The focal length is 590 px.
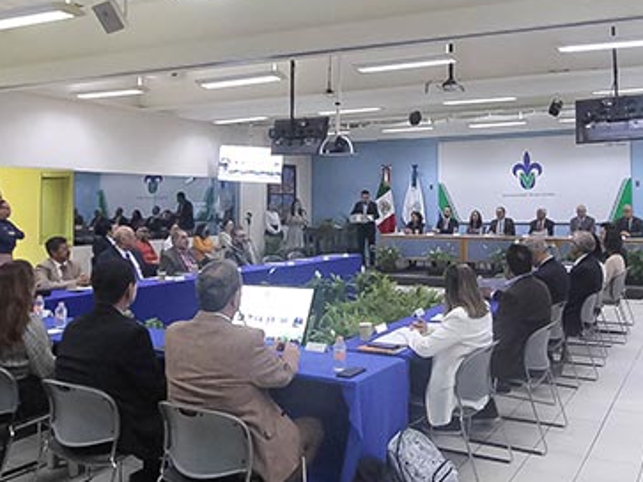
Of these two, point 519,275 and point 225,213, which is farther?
point 225,213

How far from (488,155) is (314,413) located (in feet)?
36.5

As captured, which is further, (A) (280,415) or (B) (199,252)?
(B) (199,252)

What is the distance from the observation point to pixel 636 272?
889 cm

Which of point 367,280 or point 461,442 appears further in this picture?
point 367,280

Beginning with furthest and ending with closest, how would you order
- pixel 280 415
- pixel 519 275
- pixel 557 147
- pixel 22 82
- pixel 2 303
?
pixel 557 147 > pixel 22 82 > pixel 519 275 > pixel 2 303 > pixel 280 415

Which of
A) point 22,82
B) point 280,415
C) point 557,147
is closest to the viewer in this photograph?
point 280,415

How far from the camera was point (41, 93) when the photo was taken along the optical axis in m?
9.57

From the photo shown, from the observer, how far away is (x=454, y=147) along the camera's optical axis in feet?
44.3

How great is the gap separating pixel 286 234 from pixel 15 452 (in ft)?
32.1

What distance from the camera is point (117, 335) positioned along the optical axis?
2.74 m

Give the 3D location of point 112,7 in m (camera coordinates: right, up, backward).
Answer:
(-1.69, 1.95, -5.35)

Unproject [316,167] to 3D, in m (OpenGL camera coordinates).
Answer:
(-0.04, 1.92, -15.56)

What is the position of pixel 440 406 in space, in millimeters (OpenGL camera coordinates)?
(611, -844, -2927)

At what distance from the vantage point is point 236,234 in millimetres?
9623

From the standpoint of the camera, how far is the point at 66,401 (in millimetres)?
2768

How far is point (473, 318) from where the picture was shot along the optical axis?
2.95m

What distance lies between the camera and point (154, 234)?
11243 millimetres

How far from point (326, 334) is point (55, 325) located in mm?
1913

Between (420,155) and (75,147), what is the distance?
24.2 feet

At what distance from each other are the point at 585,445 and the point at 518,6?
3415 mm

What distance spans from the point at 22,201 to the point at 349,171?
709cm

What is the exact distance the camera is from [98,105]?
10331mm
